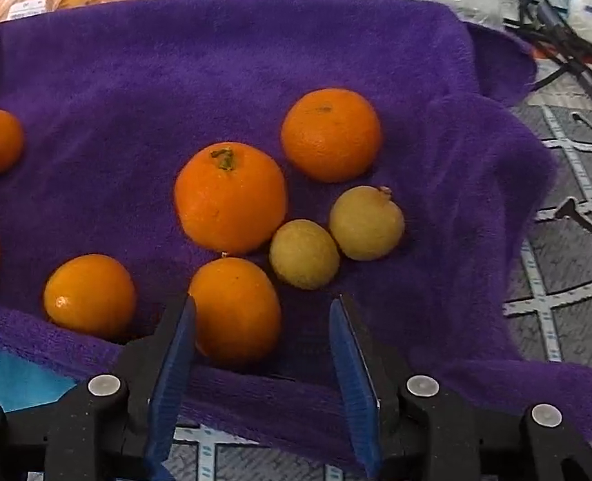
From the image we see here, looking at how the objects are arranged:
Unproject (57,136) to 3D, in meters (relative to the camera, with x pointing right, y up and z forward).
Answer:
(-0.134, 0.056, 0.207)

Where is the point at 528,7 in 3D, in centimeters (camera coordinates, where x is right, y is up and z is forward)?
(18.7, 17.5, 26.0)

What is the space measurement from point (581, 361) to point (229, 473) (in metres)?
0.13

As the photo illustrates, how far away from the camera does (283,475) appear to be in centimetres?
12.7

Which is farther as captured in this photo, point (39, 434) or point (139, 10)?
point (139, 10)

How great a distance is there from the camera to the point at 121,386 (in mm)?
76

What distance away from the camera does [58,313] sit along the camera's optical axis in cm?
12.7

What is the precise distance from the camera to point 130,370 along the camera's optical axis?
8.4 cm

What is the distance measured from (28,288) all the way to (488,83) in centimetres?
24.9

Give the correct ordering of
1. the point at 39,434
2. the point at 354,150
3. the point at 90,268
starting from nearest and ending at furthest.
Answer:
1. the point at 39,434
2. the point at 90,268
3. the point at 354,150

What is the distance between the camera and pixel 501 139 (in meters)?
0.14

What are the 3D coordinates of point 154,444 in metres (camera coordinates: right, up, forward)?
(-0.025, -0.038, 0.069)

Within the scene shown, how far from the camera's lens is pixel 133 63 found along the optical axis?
237 mm

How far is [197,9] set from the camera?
22.1 cm

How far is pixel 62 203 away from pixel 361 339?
0.525ft

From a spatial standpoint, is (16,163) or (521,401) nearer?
(521,401)

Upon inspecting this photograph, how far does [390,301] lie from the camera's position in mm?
150

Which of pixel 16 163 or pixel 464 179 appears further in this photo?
pixel 16 163

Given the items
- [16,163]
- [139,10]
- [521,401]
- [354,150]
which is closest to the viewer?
[521,401]

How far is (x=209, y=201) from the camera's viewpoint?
144 millimetres

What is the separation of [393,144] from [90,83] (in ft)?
0.62

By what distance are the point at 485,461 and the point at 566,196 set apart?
145 millimetres

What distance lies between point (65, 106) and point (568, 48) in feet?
1.08
